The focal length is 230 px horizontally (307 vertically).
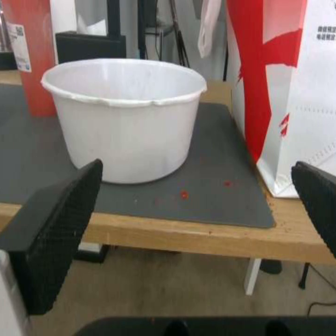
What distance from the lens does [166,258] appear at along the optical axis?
1.343 m

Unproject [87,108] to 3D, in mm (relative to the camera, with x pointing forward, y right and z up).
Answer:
(255, -89, 49)

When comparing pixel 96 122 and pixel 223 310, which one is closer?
pixel 96 122

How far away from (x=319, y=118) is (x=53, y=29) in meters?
0.890

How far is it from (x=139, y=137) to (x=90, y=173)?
166 mm

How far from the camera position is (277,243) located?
24.5 cm

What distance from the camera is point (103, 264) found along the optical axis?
1.280m

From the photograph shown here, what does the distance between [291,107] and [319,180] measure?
0.678 feet

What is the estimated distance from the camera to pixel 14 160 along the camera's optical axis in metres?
0.337

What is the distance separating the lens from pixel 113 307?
1.088 metres

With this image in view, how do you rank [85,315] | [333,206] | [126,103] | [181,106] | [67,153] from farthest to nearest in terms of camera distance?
[85,315], [67,153], [181,106], [126,103], [333,206]

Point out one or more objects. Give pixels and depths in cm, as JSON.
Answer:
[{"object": "takeout bag", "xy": [326, 88], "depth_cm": 25.7}]

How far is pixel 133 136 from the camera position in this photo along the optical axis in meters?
0.270

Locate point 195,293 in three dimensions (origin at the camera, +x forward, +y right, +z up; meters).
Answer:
(1.190, 0.148, -0.497)

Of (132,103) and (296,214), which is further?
(296,214)

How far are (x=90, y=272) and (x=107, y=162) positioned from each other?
3.561 ft

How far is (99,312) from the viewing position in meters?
1.056

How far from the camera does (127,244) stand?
0.260 m
